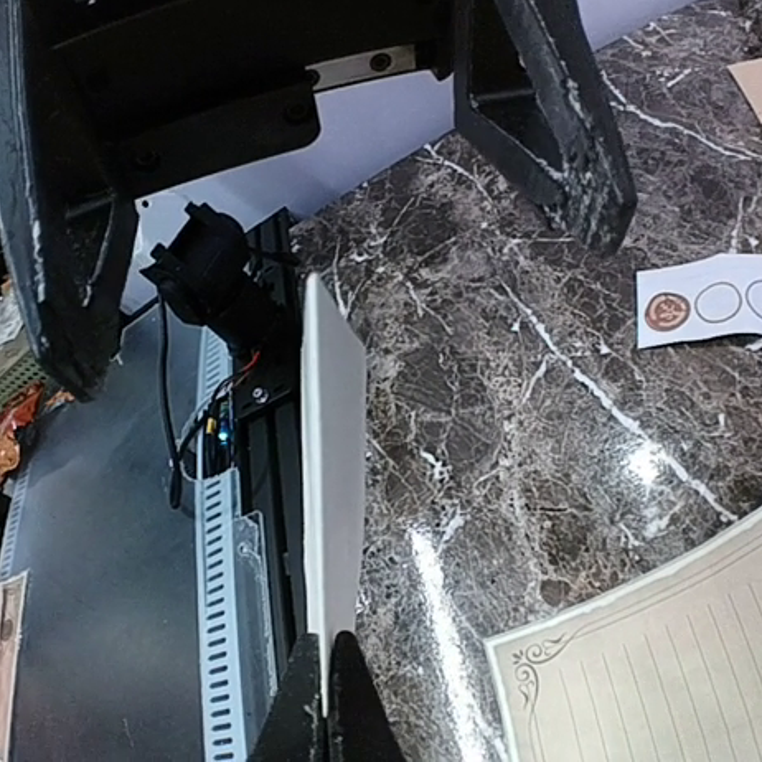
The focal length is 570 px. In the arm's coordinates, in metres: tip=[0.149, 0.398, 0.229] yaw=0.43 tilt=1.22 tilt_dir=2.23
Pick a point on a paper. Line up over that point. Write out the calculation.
Paper: pixel (719, 296)
Going straight down, the gripper lands at: (552, 712)
Gap right in the picture ≈ 0.165 m
Gap up in the picture ≈ 0.209 m
Picture right, in the arm's axes = (cos(yaw), sin(yaw)) = (cos(0.43), sin(0.43)) = (0.909, 0.417)
Picture up, in the arm's axes = (-sin(yaw), cos(yaw)) = (-0.417, 0.909)
Move = gap right × picture right + gap up × picture up = 0.165 × (0.909, 0.417) + 0.209 × (-0.417, 0.909) = (0.063, 0.259) m
Target = tip + move = (0.149, 0.398) + (0.063, 0.259) = (0.212, 0.657) m
Length of the move = √(0.063² + 0.259²) = 0.267 m
Lined up before the move (within 0.02 m)? 0.267 ≥ 0.02, so no
